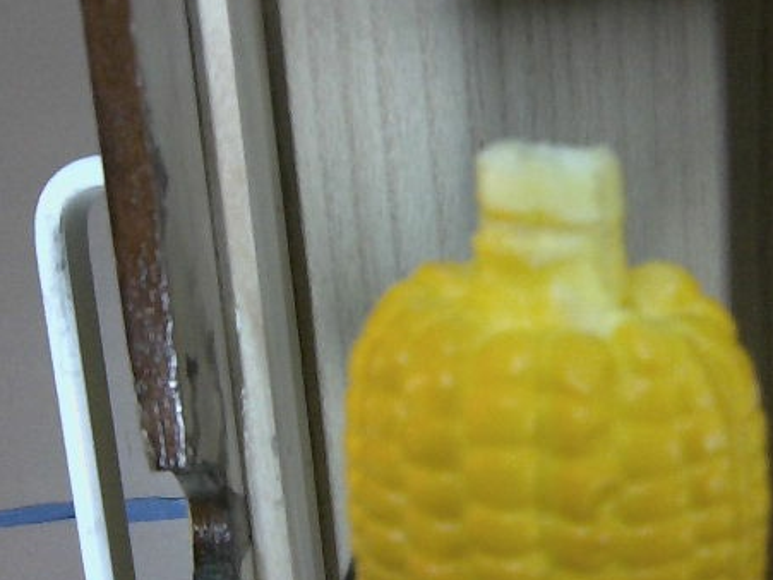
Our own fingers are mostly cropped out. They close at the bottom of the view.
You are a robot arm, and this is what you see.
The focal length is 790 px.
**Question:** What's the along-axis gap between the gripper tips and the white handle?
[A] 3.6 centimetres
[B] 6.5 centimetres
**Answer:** [A]

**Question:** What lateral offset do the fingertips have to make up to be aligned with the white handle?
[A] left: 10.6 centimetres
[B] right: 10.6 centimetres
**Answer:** [A]

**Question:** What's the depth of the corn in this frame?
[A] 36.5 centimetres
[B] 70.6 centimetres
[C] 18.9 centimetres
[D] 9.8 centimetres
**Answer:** [D]

